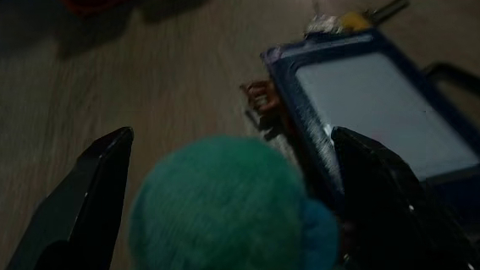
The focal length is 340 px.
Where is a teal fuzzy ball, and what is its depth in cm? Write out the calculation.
Pixel: (226, 224)
Endpoints: (130, 218), (334, 218)
Apparent span = 334 - 130 = 204 px
Actual span ≈ 6.4 cm
Distance = focal length · actual span / apparent span = 340 · 6.4 / 204 = 10.7 cm
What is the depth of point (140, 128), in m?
0.21
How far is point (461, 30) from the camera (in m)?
0.20
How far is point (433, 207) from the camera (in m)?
0.07
